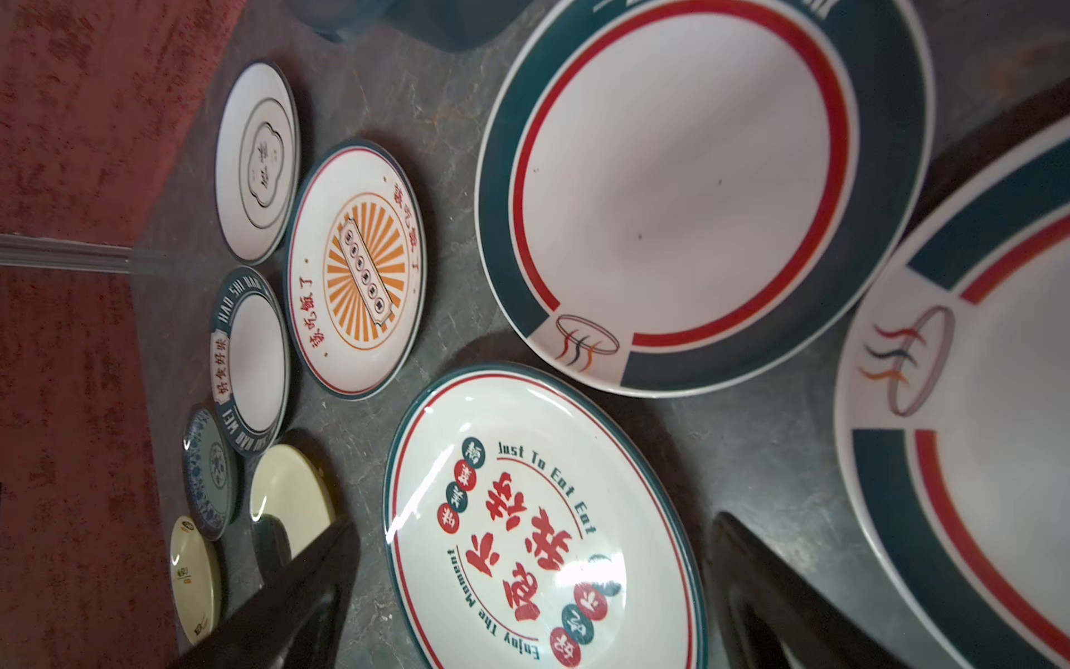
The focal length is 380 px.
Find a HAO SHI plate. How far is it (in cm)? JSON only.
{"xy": [704, 156], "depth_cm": 15.9}
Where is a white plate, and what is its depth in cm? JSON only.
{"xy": [258, 145], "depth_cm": 38.4}
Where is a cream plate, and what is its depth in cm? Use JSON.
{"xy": [354, 266], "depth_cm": 29.4}
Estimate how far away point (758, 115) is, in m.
0.15
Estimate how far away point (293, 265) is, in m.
0.33
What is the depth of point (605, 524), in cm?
18.5
